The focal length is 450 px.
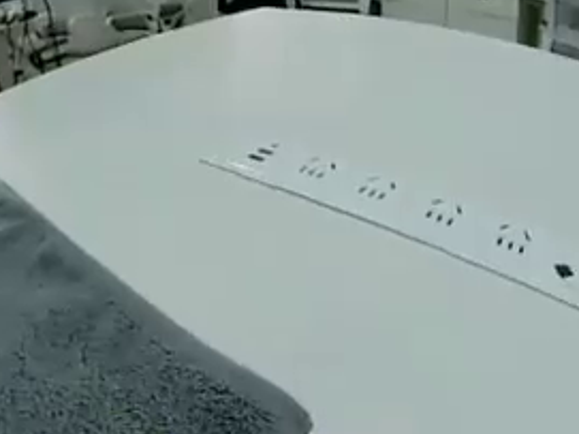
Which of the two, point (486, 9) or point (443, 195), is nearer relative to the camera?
point (443, 195)

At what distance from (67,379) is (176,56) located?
527 mm

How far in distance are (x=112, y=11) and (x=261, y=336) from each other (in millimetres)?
3512

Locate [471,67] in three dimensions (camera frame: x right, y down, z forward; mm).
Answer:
(225, -184, 501)

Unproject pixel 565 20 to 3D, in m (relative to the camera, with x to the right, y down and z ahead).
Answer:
(1.444, -1.023, 1.849)

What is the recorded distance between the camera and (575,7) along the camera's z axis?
5.917ft

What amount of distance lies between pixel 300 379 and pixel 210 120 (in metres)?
0.259

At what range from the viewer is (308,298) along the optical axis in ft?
0.624

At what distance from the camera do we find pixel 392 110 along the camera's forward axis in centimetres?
37.4

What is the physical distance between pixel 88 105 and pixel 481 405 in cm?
43.8

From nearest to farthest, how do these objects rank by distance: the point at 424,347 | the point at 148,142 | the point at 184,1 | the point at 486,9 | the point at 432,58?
1. the point at 424,347
2. the point at 148,142
3. the point at 432,58
4. the point at 486,9
5. the point at 184,1

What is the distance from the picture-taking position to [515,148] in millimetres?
315

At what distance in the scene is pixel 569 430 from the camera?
0.128m

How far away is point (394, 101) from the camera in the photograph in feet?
1.281

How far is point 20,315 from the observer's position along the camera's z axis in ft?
0.546

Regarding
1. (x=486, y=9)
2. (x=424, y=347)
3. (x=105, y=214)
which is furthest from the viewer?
(x=486, y=9)

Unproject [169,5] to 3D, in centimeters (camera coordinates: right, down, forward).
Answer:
(-87.5, -166.8, 315.8)

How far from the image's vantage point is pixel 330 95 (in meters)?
0.405

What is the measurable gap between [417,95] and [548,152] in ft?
0.465

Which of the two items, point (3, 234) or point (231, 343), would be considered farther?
point (3, 234)

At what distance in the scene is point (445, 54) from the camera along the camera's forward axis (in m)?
0.554

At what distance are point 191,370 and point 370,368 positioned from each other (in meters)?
0.066

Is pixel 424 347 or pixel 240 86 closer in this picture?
pixel 424 347
